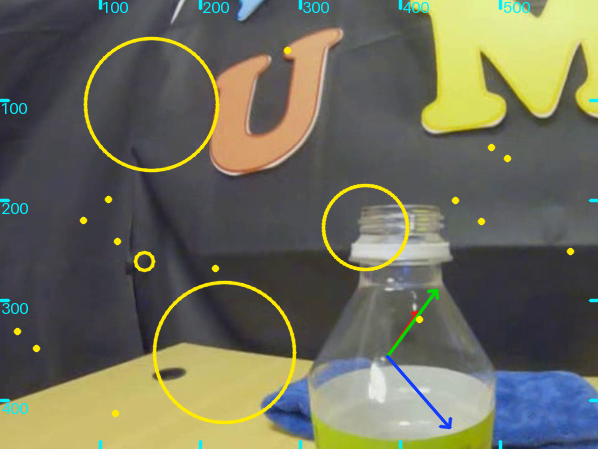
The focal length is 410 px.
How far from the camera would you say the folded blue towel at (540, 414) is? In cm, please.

26.7

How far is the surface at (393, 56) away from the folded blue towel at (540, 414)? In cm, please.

57.6

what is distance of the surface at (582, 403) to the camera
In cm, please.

26.3

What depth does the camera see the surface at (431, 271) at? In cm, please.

11.0

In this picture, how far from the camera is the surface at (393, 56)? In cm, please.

55.8

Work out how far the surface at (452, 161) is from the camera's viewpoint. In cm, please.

47.4

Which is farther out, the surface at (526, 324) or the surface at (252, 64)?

surface at (252, 64)

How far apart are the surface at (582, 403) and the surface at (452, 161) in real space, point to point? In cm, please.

35.7

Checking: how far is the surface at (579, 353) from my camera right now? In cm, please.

36.5

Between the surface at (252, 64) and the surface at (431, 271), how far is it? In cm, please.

80.8

